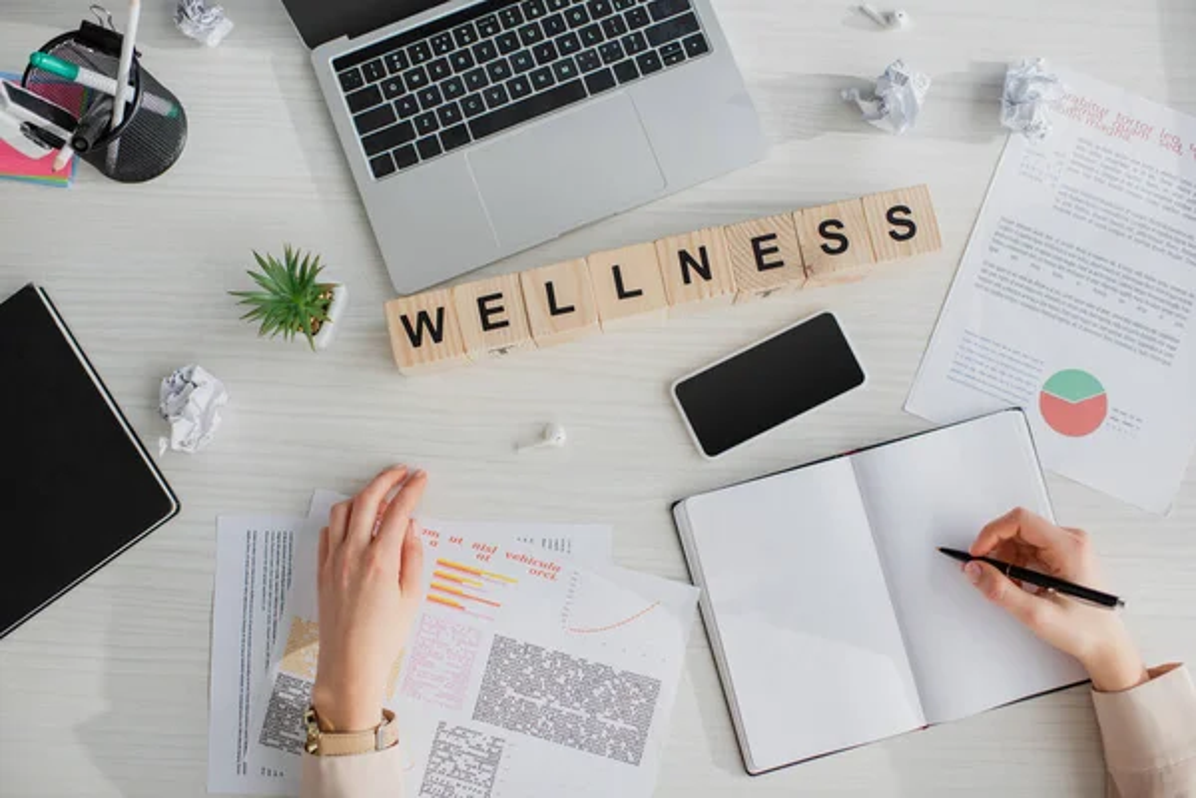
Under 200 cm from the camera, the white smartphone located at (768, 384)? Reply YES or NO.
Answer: YES
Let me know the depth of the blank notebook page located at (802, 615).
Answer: 104.5 cm, roughly.
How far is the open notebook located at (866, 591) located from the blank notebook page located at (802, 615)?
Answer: roughly 5.0 cm
